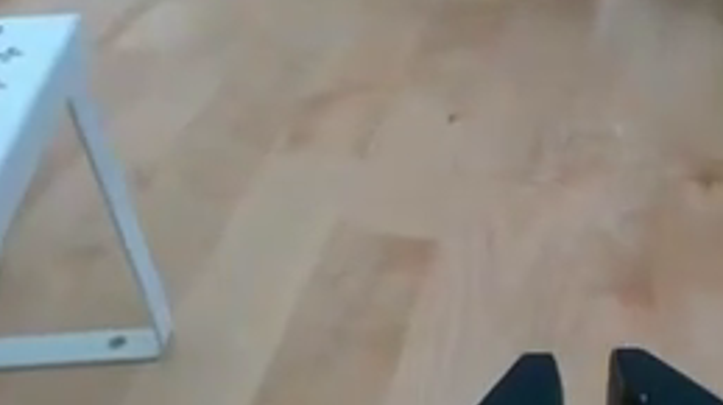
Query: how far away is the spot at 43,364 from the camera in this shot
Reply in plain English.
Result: The estimated depth of the spot at 43,364 from the camera is 14.3 in.
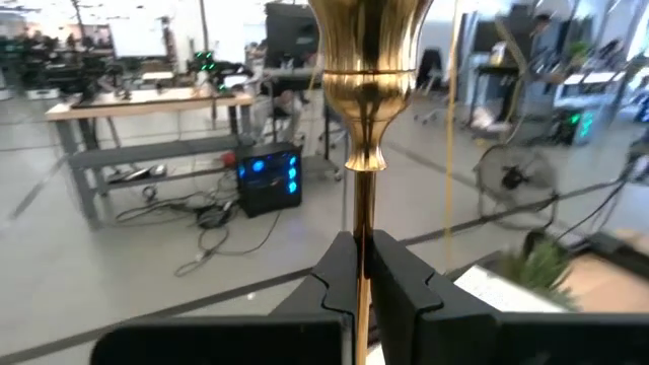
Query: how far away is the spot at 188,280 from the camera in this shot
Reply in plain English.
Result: The estimated depth of the spot at 188,280 from the camera is 73.5 in.
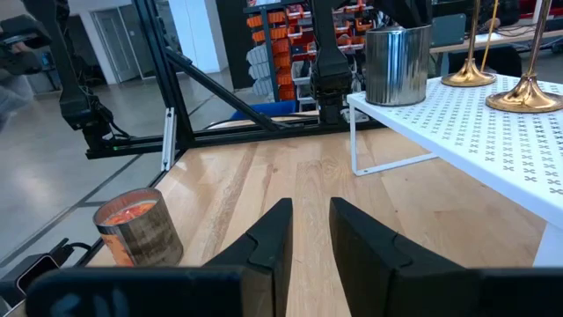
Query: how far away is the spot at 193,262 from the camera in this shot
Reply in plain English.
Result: The estimated depth of the spot at 193,262 from the camera is 14.0 in.
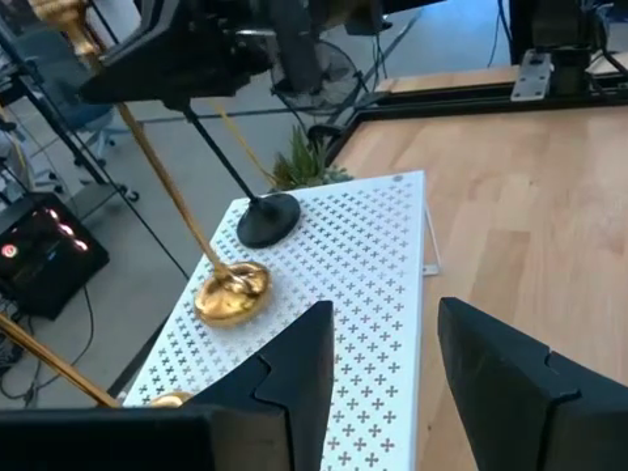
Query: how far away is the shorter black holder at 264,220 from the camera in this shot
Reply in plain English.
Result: The estimated depth of the shorter black holder at 264,220 from the camera is 16.4 in.
